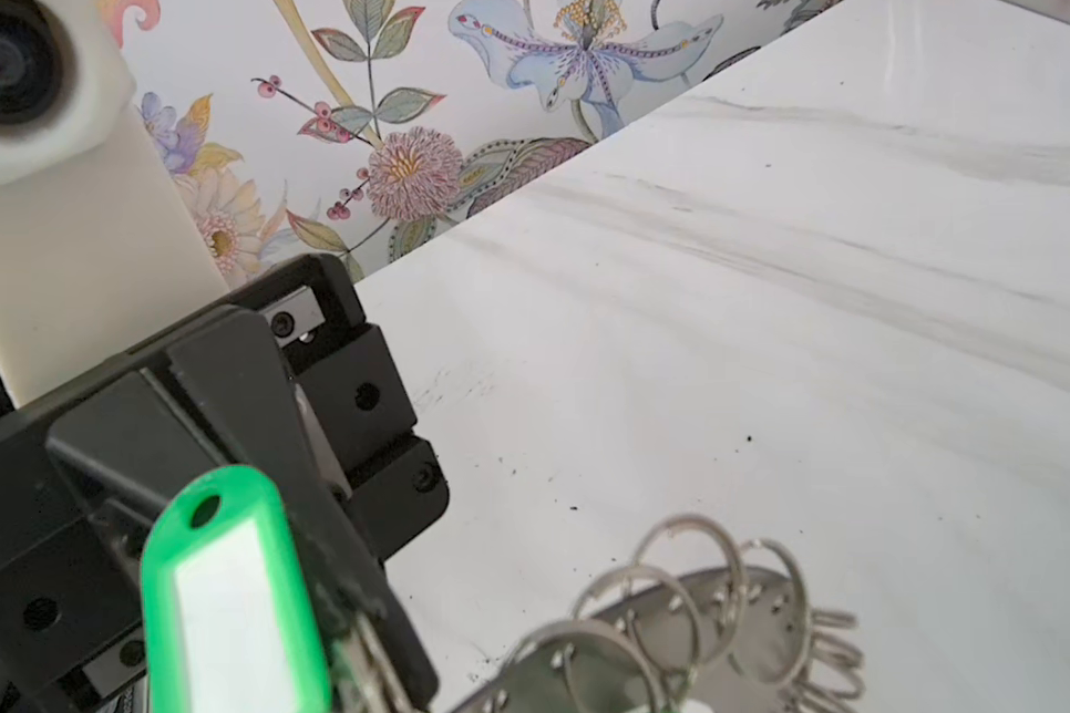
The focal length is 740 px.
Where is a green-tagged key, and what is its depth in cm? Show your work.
Location: (238, 675)
Opposite edges: (149, 658), (320, 642)
Size in pixels = √((320 − 149)² + (658 − 642)²) = 172 px
True size ≈ 2.2 cm
Depth = focal length × true size ÷ size in pixels = 740 × 2.2 ÷ 172 = 9.5 cm
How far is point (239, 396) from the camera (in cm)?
13.2
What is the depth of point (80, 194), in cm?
14.4
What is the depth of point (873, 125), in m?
0.500
